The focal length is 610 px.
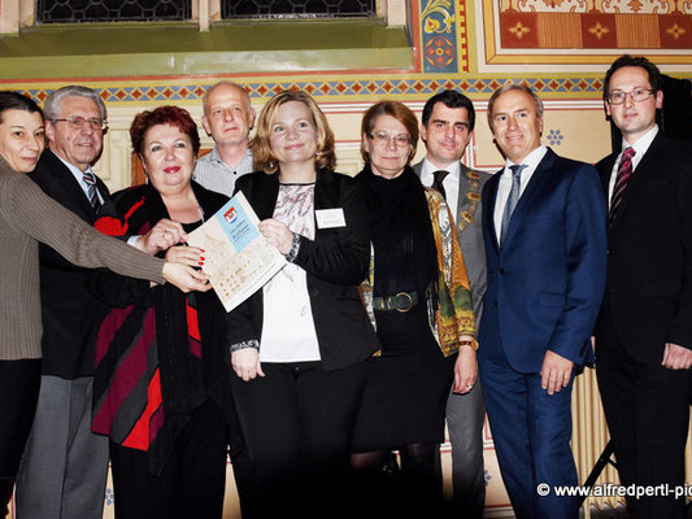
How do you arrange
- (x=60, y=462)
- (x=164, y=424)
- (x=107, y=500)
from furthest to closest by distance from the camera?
(x=107, y=500)
(x=60, y=462)
(x=164, y=424)

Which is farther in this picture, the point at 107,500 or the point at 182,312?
the point at 107,500

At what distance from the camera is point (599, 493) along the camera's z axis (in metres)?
3.64

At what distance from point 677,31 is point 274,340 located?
11.8 feet

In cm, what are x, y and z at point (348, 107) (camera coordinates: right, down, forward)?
(1, -96, 385)

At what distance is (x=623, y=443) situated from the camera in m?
2.71

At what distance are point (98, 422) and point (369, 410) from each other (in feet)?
3.30

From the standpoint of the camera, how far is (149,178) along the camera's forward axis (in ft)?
7.72

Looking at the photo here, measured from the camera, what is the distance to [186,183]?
7.68 feet

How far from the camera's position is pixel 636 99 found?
282 cm

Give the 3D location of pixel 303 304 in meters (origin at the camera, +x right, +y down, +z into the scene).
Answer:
(-0.16, 0.16, 2.21)

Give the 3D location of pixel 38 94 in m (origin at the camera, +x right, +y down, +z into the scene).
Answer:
(-1.88, -1.01, 3.67)

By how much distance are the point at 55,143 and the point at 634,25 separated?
364 centimetres

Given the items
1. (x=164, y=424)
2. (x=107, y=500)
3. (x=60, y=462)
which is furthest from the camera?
(x=107, y=500)

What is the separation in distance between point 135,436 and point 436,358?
46.2 inches

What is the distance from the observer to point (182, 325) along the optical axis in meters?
2.14

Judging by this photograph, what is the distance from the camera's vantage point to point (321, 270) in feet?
6.96

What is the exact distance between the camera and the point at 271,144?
239 cm

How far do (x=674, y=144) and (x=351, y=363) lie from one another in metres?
1.78

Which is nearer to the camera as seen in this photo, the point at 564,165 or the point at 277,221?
the point at 277,221

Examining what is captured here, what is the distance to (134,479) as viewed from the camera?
2.07m

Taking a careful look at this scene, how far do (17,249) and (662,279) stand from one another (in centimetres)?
258

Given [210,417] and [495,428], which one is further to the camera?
[495,428]
